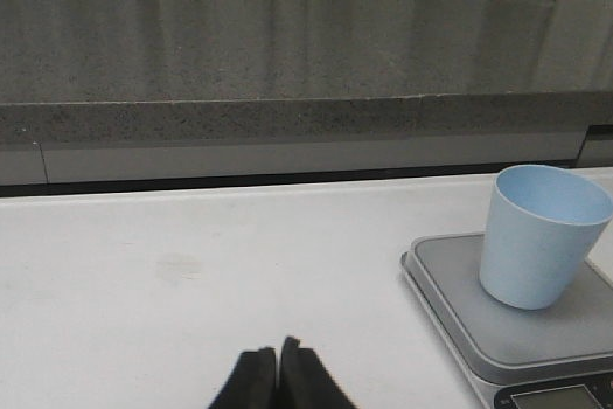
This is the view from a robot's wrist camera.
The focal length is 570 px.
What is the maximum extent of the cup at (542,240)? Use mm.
I'd say 102 mm.
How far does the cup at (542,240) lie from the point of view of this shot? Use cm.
Depth: 36.7 cm.
